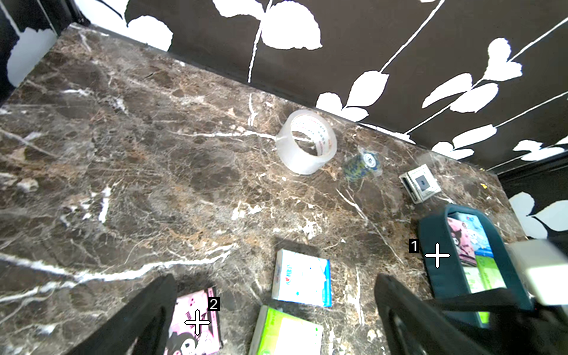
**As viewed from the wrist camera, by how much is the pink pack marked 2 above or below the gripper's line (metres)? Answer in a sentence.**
Aligning the fingers with the pink pack marked 2, as seen in the wrist camera, takes a vertical move of 0.121 m down.

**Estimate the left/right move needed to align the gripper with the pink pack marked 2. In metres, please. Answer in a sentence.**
For the fingers to line up with the pink pack marked 2, the hand should shift 0.079 m to the left.

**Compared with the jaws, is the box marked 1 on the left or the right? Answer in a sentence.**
Compared with the jaws, the box marked 1 is off to the right.

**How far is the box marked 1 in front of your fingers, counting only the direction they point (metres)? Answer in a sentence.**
Projected onto the approach axis, the distance from the fingertips to the box marked 1 comes to 0.190 m.

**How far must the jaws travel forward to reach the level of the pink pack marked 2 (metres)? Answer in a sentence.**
The gripper's remaining advance to be level with the pink pack marked 2 is 0.048 m.

